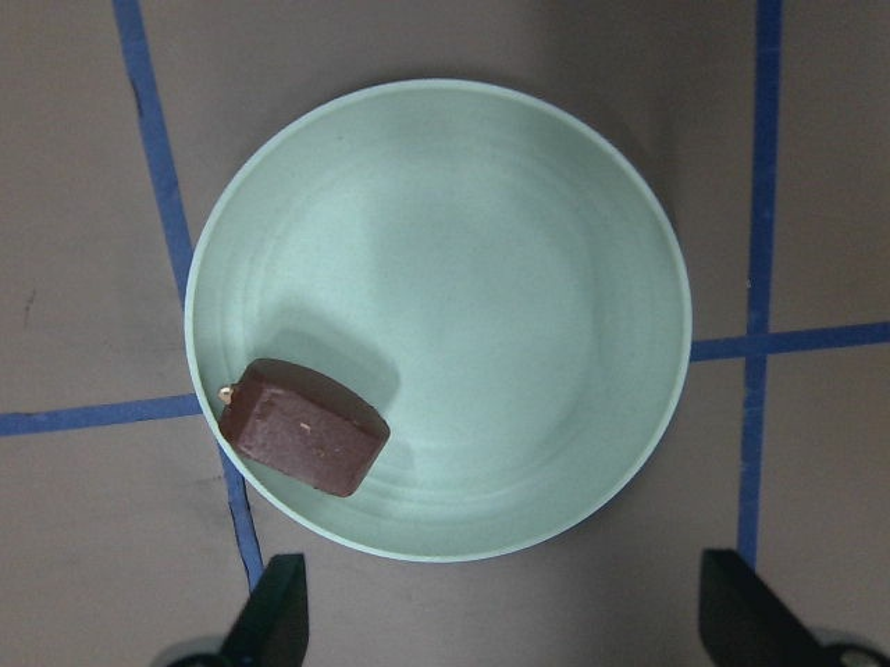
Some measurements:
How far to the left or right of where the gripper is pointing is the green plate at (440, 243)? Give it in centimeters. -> 1.6 centimeters to the left
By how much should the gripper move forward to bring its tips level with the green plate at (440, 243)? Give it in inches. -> 4.5 inches
